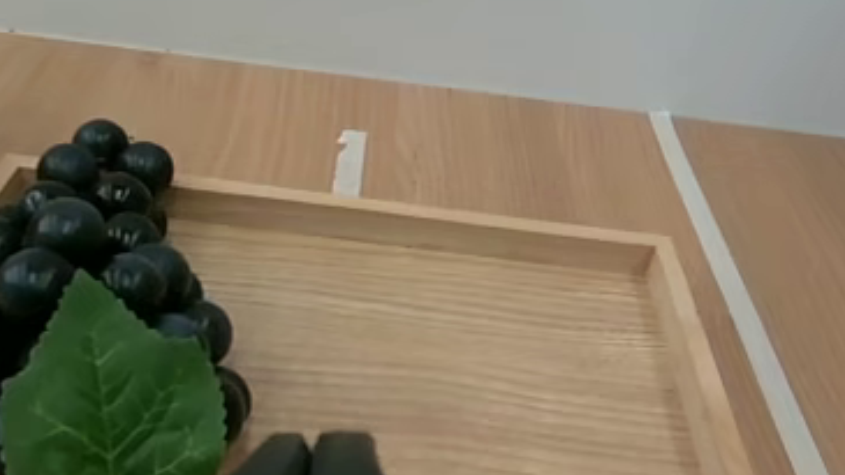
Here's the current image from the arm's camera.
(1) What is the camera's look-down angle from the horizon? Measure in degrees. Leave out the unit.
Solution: 36
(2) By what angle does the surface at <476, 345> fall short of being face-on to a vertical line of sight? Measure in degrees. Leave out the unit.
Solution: 1
